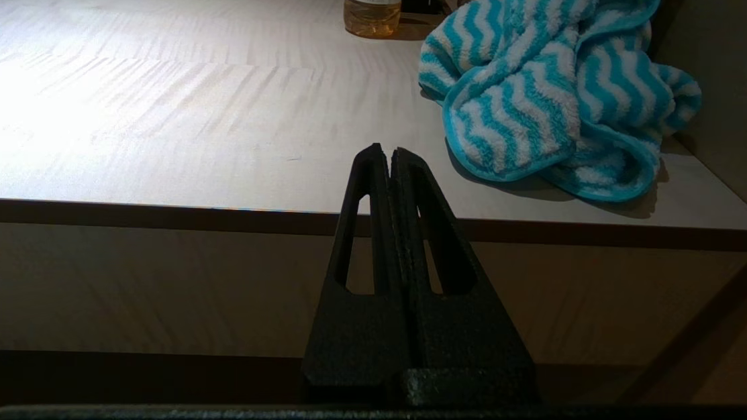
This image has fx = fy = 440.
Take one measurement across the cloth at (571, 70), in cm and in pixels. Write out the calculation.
Actual size ~ 17.1 cm
Edge pixels: (445, 130), (650, 34)
Size in pixels = sqrt((650 - 445)**2 + (130 - 34)**2) = 226 px
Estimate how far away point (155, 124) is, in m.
0.330
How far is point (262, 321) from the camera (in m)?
0.325
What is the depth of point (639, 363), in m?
0.372
